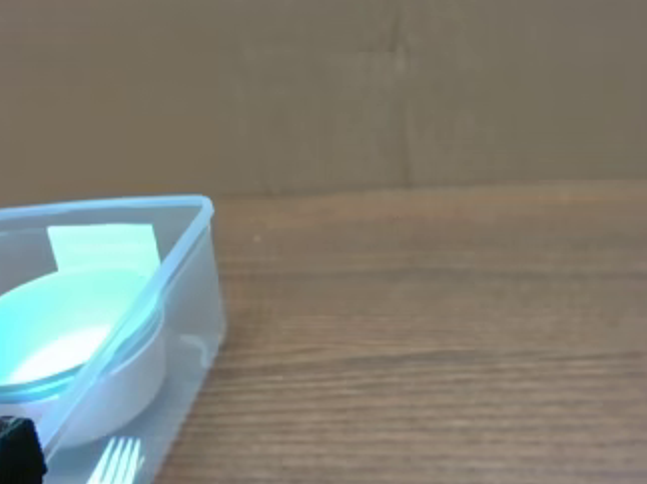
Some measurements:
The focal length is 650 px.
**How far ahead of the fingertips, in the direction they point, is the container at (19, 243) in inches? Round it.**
Approximately 13 inches

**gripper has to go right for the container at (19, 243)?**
No

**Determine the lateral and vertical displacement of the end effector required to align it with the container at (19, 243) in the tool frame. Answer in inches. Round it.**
9 inches left, 5 inches down

